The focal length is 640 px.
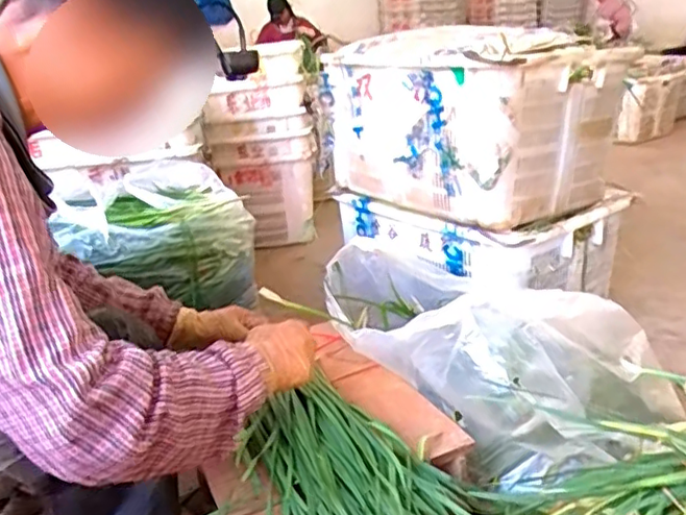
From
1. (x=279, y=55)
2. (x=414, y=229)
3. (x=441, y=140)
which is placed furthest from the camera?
(x=279, y=55)

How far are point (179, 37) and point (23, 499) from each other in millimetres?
852

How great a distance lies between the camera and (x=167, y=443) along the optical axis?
2.205ft

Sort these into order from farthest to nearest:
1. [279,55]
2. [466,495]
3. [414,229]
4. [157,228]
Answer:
[279,55], [414,229], [157,228], [466,495]

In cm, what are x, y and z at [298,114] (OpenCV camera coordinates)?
(-14.5, -46.9, 211.0)

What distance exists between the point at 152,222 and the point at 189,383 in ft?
2.072

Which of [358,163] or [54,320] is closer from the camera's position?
[54,320]

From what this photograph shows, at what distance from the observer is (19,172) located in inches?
23.11

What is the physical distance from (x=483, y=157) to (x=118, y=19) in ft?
2.704

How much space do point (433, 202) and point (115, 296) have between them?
740 mm

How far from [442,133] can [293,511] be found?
0.875 meters

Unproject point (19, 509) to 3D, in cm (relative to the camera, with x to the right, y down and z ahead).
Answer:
(-58.3, 45.3, 116.0)

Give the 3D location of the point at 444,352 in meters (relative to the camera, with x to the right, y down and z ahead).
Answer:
(0.145, 0.136, 0.917)

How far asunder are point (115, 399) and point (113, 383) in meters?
0.016

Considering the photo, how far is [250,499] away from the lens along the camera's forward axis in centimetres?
77.0

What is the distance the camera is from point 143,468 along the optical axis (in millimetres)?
670

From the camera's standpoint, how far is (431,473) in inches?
31.42

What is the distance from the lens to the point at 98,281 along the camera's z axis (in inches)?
37.54

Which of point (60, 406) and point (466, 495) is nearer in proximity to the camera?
point (60, 406)

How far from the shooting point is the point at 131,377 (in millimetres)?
631

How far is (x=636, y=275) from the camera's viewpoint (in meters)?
2.065

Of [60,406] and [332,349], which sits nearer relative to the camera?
[60,406]

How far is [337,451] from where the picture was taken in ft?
2.666
